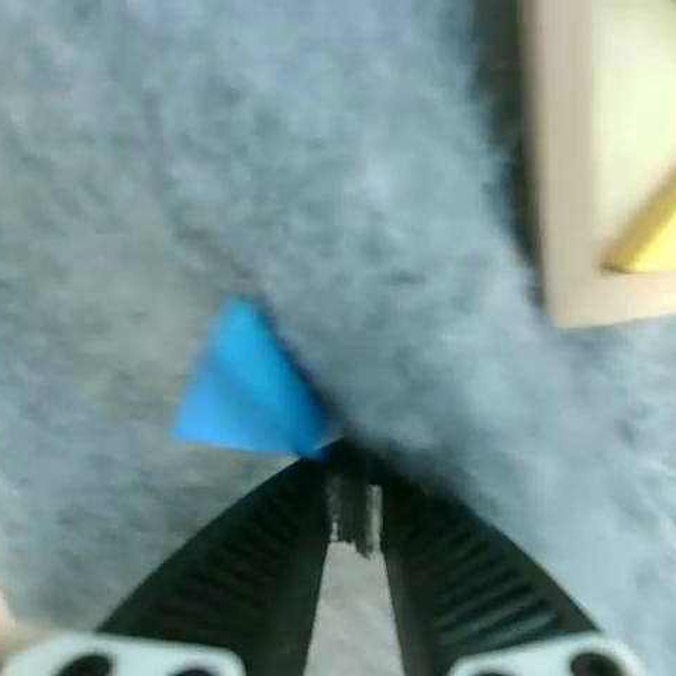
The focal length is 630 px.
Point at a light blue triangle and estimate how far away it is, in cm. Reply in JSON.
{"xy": [249, 387], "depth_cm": 12.7}
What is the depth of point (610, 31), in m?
0.115
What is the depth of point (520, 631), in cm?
8.3
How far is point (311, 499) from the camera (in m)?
0.107
